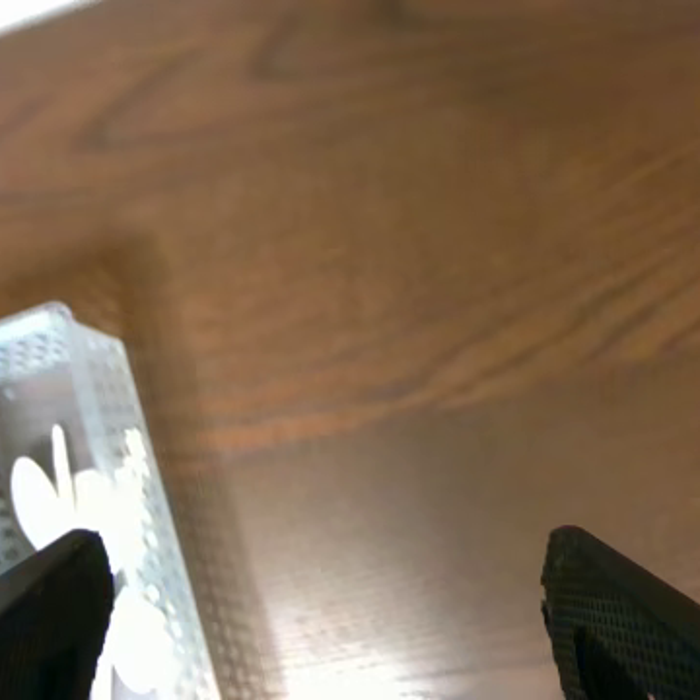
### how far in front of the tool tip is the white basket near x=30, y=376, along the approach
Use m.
About 0.317 m.

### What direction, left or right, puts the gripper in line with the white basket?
Left.

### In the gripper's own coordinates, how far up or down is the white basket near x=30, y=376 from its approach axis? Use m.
Down: 0.129 m.

